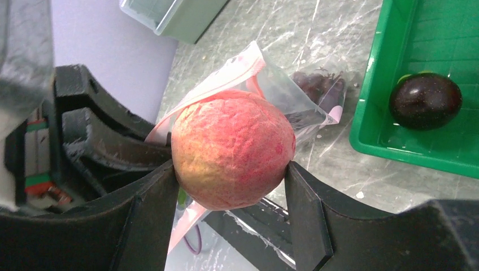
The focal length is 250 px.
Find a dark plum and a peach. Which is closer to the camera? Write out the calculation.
Dark plum: at (426, 96), depth ≈ 24.8 cm
Peach: at (233, 139), depth ≈ 11.8 cm
Compare the depths: 11.8 < 24.8
Answer: peach
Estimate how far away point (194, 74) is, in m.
0.697
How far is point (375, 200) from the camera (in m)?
0.320
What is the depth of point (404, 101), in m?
0.263
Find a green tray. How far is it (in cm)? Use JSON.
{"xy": [426, 39], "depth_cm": 30.9}
